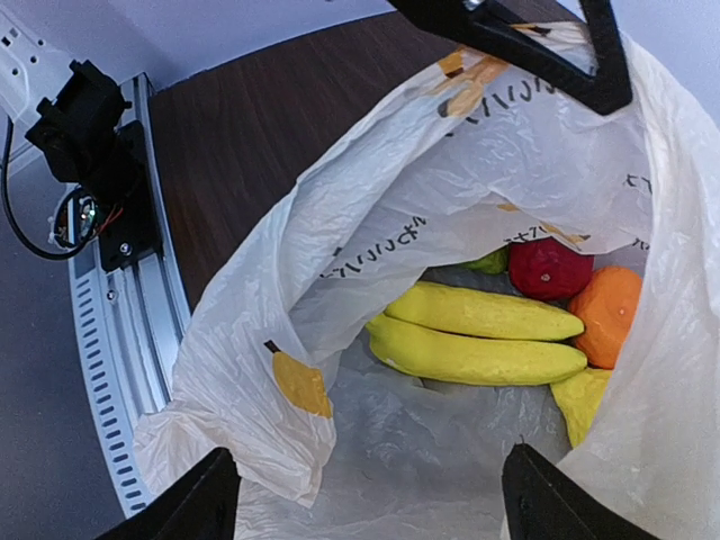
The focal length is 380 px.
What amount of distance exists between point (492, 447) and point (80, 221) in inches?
18.35

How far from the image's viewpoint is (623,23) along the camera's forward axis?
44.4 cm

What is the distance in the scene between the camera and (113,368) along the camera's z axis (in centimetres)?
28.0

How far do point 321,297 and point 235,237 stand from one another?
18.0cm

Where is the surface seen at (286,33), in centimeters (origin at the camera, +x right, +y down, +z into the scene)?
(-11.3, -33.3, 46.4)

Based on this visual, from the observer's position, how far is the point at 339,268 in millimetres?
177

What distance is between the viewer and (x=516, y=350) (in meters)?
0.250

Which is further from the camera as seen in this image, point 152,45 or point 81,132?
point 152,45

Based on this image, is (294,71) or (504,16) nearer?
(504,16)

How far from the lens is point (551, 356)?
0.242 meters

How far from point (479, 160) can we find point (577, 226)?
0.061 metres

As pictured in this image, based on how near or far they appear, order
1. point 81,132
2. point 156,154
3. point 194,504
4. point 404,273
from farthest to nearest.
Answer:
point 156,154 > point 81,132 > point 404,273 > point 194,504

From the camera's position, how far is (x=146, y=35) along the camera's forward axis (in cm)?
39.0

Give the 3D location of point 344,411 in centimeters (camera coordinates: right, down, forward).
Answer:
(-1.6, 10.7, 27.2)

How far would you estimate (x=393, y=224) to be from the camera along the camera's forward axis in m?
0.167

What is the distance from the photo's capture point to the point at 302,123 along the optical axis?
386 millimetres

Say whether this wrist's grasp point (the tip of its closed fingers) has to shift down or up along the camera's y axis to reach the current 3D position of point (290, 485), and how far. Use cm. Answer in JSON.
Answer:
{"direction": "down", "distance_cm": 4.0}

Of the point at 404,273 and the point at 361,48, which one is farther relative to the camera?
the point at 361,48

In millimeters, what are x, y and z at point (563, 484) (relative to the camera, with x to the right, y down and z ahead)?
(43, 47, 66)

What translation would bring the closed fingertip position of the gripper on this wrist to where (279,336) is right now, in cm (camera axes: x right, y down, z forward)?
(-3.4, -2.9, 4.7)

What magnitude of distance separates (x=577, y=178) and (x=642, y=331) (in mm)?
70

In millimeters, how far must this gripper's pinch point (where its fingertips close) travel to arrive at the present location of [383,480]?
189

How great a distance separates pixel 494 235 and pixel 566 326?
105 millimetres

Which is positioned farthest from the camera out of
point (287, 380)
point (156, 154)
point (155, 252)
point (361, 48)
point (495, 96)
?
point (361, 48)

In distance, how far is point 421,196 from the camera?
0.512ft

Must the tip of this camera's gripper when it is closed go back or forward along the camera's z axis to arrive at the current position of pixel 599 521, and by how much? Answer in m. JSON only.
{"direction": "back", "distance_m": 0.041}
